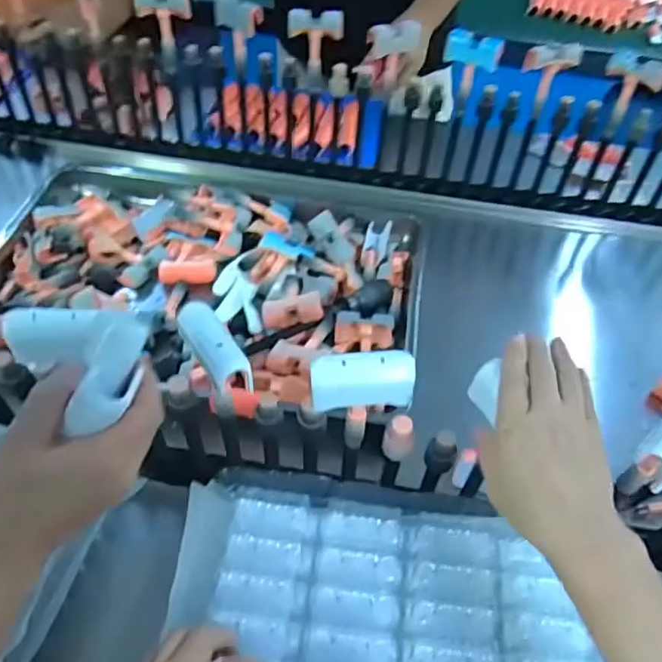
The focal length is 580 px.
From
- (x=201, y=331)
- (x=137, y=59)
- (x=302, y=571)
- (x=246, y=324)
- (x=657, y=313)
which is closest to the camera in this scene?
(x=201, y=331)

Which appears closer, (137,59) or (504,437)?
(504,437)

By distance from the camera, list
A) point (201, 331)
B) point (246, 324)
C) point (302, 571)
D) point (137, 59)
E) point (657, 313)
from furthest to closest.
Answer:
point (657, 313), point (137, 59), point (246, 324), point (302, 571), point (201, 331)

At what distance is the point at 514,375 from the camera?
402mm

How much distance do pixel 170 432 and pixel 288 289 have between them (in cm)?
28.2

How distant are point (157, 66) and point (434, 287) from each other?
1.942ft

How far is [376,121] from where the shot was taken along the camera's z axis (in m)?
0.916

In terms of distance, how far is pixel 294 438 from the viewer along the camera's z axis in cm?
53.2

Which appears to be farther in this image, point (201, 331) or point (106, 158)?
point (106, 158)

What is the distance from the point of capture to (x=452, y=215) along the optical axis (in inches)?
40.55

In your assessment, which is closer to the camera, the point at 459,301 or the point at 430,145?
the point at 430,145

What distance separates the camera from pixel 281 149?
1006 millimetres

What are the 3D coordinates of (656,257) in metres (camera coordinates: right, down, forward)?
(0.576, -0.129, 1.014)

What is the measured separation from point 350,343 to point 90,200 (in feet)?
1.415

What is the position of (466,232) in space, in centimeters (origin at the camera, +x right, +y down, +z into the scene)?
(24.1, -17.5, 103.0)

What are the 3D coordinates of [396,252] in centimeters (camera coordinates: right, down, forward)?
(10.0, -11.9, 88.2)

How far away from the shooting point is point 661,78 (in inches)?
30.66

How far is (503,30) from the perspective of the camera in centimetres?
170.0

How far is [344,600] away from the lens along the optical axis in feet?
1.579

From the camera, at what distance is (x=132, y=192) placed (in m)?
0.929

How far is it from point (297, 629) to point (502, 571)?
0.181 m

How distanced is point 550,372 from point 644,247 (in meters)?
0.769

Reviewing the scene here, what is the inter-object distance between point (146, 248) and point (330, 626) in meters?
0.586
